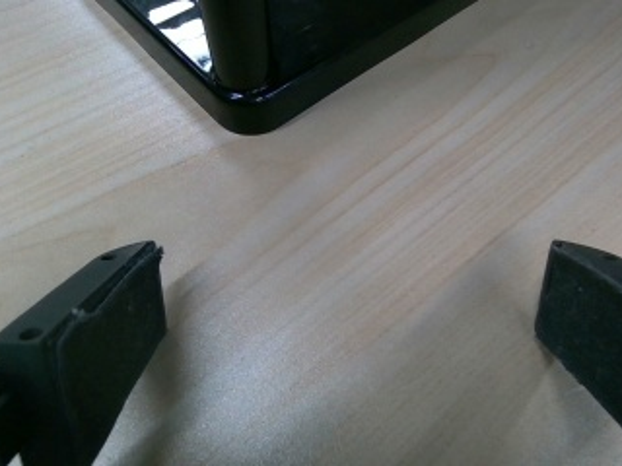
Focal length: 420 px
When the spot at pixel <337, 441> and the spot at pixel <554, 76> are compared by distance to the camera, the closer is the spot at pixel <337, 441>.
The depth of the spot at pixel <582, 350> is 3.0 inches.
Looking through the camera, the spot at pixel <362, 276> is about 4.1 inches away.
